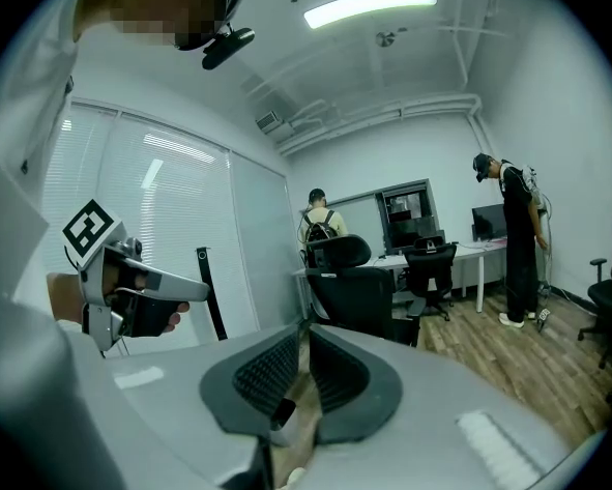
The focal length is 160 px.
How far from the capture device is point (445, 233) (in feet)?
5.695

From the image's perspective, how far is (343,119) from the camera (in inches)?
72.46

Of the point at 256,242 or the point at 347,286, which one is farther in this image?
the point at 256,242

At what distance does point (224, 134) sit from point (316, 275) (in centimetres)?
182.2

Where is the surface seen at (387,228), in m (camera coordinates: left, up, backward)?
(-1.130, 0.231, -2.024)

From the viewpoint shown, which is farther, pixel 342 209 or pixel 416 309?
pixel 342 209

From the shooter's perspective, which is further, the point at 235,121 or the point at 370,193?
the point at 370,193

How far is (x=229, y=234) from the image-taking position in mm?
1405

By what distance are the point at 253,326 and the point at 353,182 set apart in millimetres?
2341

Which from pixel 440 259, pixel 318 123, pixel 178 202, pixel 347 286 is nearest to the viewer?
pixel 347 286

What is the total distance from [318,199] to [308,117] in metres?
1.358

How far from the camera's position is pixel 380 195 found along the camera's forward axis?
224.3 cm

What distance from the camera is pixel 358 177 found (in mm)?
2213

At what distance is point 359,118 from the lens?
1770 millimetres

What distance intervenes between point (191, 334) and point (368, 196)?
8.766 ft

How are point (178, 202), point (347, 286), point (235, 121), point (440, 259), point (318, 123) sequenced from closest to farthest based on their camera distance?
point (347, 286) < point (178, 202) < point (440, 259) < point (235, 121) < point (318, 123)

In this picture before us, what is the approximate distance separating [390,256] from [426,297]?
69.5 cm

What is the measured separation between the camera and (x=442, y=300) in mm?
1589

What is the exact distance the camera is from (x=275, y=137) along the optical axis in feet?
7.243

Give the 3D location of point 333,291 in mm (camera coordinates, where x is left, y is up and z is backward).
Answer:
(-141, -235, -764)

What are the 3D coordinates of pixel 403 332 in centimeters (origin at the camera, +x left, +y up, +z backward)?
(-67.1, -59.6, -89.6)

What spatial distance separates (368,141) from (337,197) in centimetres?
99.7

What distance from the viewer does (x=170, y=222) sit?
0.930m
